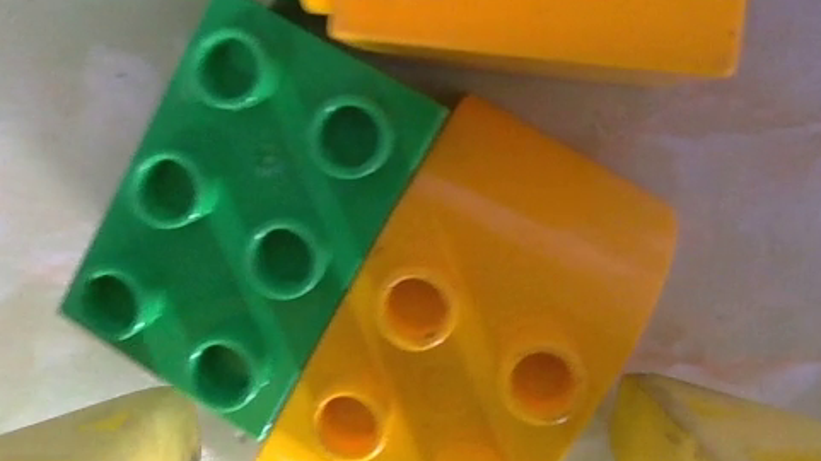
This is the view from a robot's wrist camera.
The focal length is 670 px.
**Question:** If the green six-stud plastic brick near (244, 246) were knocked straight sideways toward the farther of the photo's left and right edges, which edge would it head for, right or left?
**Answer:** right

**Question:** Sweeping a vertical line from the image's left edge toward its right, would it reach the rounded orange-yellow plastic brick near (475, 340) before the green six-stud plastic brick near (244, 246)?
**Answer:** no

**Question:** Sliding a ruler held flat across the picture from its bottom edge upward, which of the green six-stud plastic brick near (244, 246) or the rounded orange-yellow plastic brick near (475, 340) does the ruler reach first?
**Answer:** the rounded orange-yellow plastic brick

